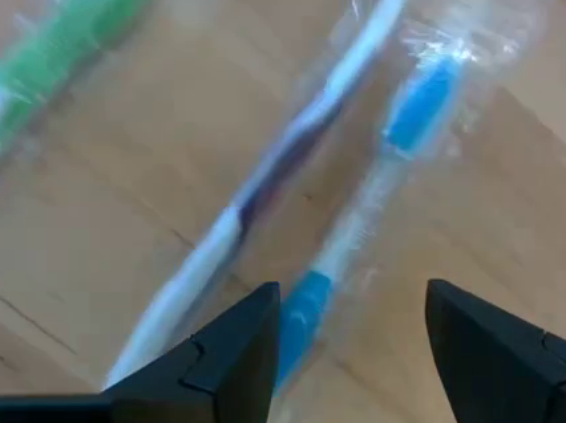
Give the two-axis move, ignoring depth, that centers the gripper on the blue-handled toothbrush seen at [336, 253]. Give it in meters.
0.006 meters left, 0.008 meters up
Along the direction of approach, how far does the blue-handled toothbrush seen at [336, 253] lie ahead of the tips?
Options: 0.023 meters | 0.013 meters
0.013 meters
